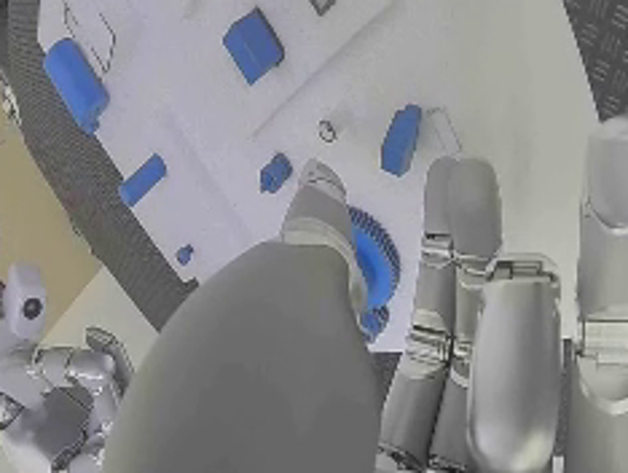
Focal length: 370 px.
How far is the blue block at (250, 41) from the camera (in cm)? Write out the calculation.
Actual size ≈ 2.1 cm
Opposite edges: (239, 23), (267, 68)
Size in the image = √((267 - 239)² + (68 - 23)²) = 53 px
Depth = focal length × actual size / size in the image = 370 × 2.1 / 53 = 14.7 cm
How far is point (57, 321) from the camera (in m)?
0.96
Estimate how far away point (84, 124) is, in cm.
24.7
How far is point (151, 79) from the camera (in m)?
0.21
